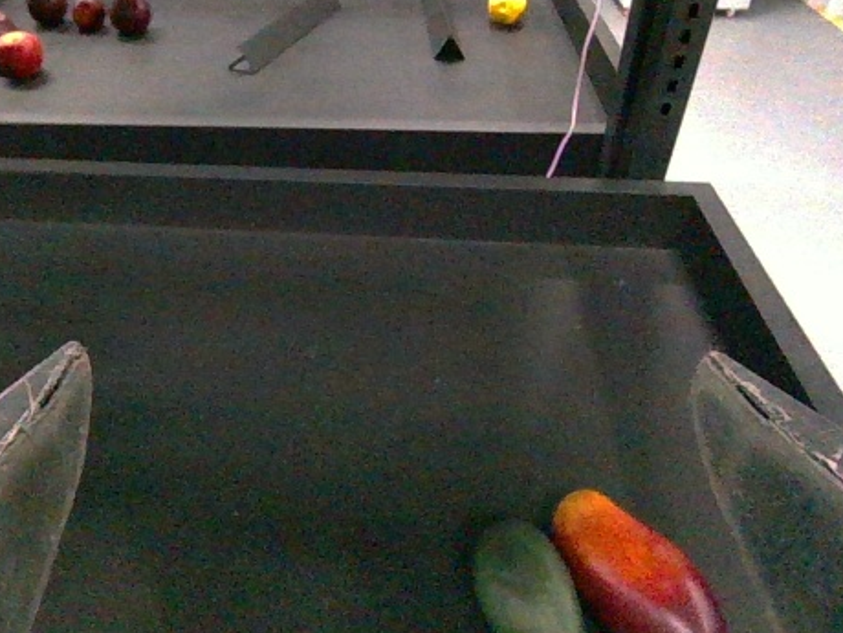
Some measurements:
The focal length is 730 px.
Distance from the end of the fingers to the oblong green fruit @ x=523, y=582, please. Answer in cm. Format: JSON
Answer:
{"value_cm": 42}
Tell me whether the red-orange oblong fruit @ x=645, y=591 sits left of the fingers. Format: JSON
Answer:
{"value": false}
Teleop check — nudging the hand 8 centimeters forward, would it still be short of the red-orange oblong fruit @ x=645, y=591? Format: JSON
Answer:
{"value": true}
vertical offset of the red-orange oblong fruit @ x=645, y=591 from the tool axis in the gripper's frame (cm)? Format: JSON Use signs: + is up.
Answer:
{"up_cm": -35}
